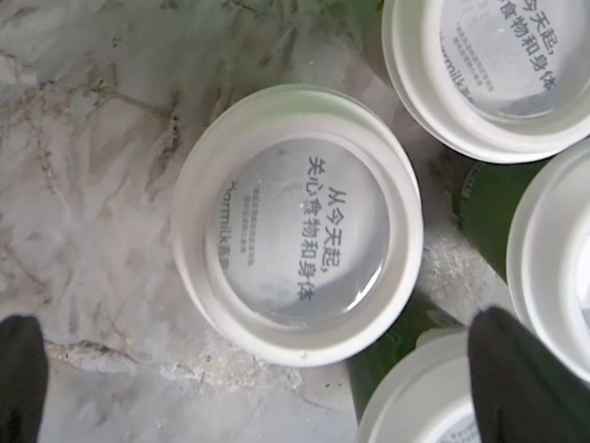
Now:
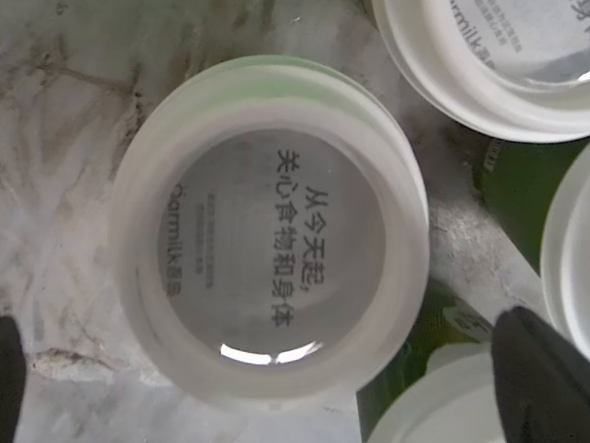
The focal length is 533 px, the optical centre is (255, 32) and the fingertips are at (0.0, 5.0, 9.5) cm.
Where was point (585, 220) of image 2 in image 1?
[539, 225]
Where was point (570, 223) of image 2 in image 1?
[528, 228]
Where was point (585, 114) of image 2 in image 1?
[540, 139]
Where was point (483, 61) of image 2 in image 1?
[466, 96]
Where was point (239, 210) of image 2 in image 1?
[277, 203]
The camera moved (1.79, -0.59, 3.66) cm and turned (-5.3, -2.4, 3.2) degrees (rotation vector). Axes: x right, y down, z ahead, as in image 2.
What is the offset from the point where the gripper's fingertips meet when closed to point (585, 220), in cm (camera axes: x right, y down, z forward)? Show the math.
Same point in image 1: (539, 225)
Lens distortion: small
Without the rotation = (539, 225) rotated by (5.3, 2.4, -3.2) degrees = (569, 158)
Disparity in y = 158 - 220 = -62 px
Pixels from centre = 158 - 32 = 126 px
Depth = (focal length × move down - pixels from centre × move ahead) / disparity = (533 × (-0.59) - 126 × 3.66) / (-62) = (-314.47 - 461.16) / (-62) = -775.63 / (-62) = 12.5 cm
Right of the camera ≈ 7.8 cm
Down from the camera ≈ 4.1 cm
From the fingertips = (right, down, depth) - fingertips = (7.8, 4.1, 12.5) - (0.0, 5.0, 9.5) = (7.8, -0.9, 3.0) cm
Between the fingers? no
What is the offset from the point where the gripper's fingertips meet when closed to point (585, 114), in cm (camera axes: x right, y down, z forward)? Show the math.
Same point in image 1: (540, 139)
Lens distortion: small, but non-square pixels can throw off triangulation
Depth by eye ≈ 10.8 cm
Right of the camera ≈ 6.7 cm
Down from the camera ≈ 1.5 cm
From the fingertips = (right, down, depth) - fingertips = (6.7, 1.5, 10.8) - (0.0, 5.0, 9.5) = (6.7, -3.5, 1.3) cm
Between the fingers? no
